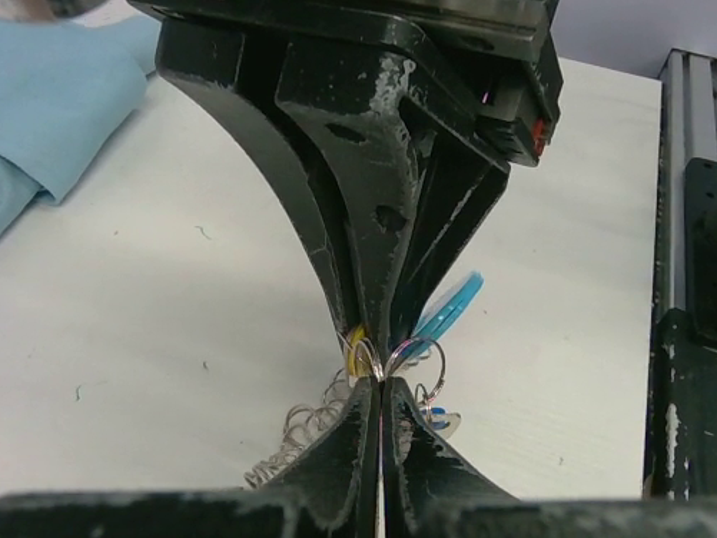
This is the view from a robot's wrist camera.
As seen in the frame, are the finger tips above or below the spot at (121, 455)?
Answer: above
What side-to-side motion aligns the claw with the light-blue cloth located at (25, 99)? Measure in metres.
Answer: 0.26 m to the left
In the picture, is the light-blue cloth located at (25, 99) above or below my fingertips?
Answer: above
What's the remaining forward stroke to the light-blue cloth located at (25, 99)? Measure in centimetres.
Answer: 29 cm
